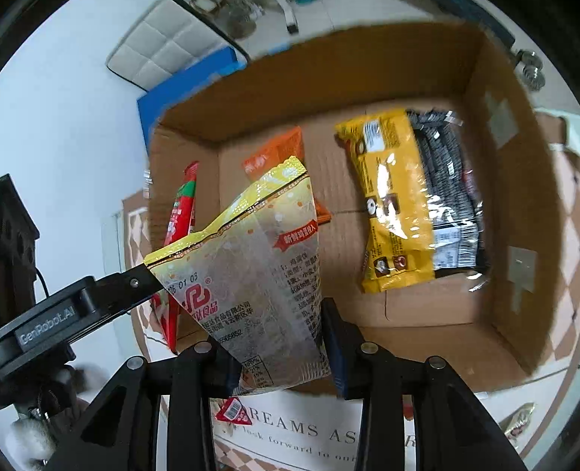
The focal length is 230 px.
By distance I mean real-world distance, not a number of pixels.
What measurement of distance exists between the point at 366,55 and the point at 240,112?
0.150m

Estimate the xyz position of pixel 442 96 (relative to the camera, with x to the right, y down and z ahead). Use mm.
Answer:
(164, -151, 176)

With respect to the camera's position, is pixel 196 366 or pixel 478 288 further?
pixel 478 288

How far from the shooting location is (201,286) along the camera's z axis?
0.233ft

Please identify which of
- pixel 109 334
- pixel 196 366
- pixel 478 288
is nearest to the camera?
pixel 196 366

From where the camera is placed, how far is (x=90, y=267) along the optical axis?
51.8 centimetres

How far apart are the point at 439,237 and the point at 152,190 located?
1.023 ft

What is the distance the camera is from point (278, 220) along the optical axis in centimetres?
7.8

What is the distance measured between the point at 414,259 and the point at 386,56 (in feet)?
0.595

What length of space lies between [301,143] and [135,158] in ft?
2.560

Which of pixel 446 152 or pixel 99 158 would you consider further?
pixel 99 158

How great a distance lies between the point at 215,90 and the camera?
186mm

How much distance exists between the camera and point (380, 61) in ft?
0.486

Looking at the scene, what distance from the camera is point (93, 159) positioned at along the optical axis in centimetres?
53.9

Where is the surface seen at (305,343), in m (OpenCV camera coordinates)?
(0.007, 0.046, 0.093)

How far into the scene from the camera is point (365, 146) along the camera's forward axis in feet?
0.659

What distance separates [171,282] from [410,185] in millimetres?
198

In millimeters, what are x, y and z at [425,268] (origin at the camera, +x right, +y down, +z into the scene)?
(124, 29, 186)

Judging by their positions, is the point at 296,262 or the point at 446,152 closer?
the point at 296,262

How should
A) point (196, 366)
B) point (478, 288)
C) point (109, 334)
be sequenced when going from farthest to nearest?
1. point (109, 334)
2. point (478, 288)
3. point (196, 366)

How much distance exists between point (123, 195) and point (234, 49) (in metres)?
0.658

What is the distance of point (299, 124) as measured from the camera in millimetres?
258

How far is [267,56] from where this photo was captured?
0.149 metres
